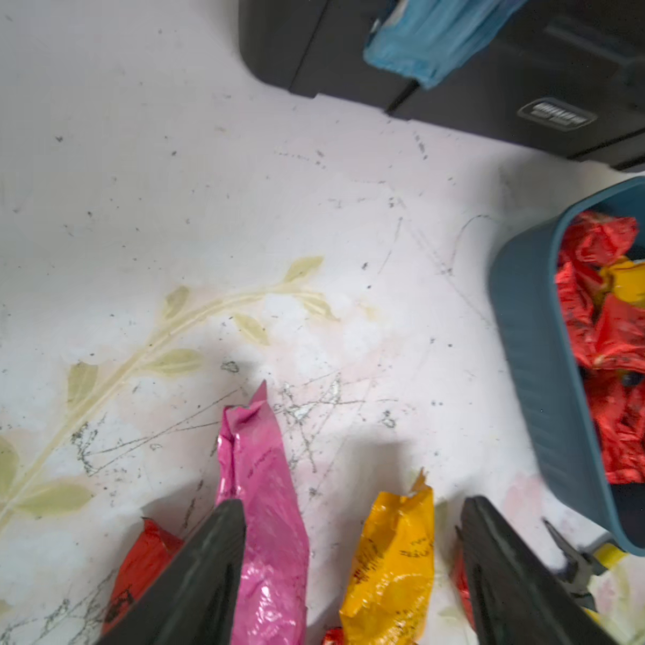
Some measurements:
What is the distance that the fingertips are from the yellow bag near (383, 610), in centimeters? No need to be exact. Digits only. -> 16
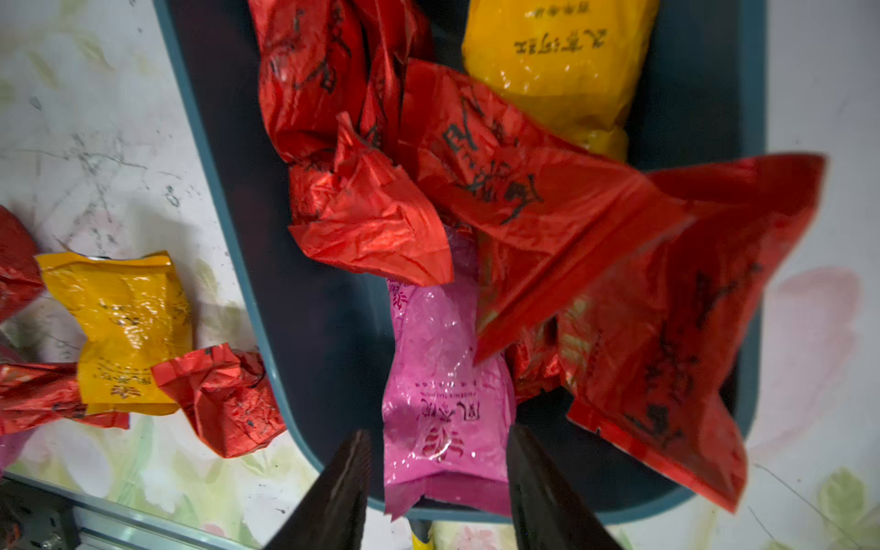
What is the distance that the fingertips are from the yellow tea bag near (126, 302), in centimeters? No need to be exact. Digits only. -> 20
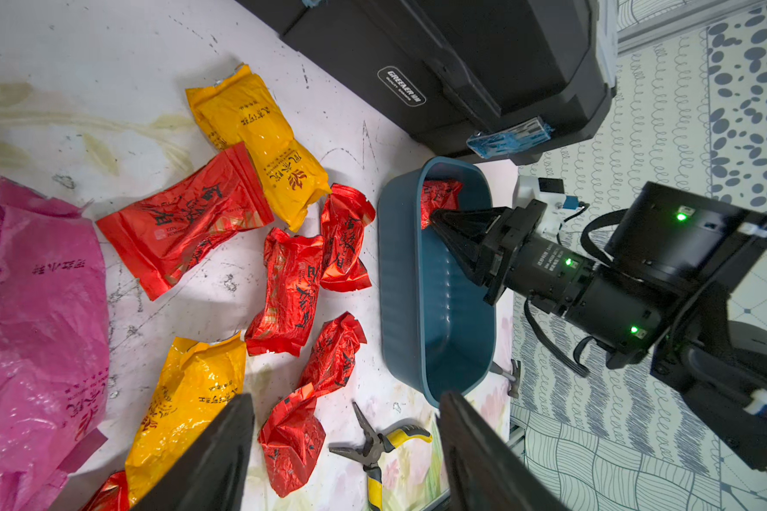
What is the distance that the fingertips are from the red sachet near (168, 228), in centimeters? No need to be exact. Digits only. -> 16
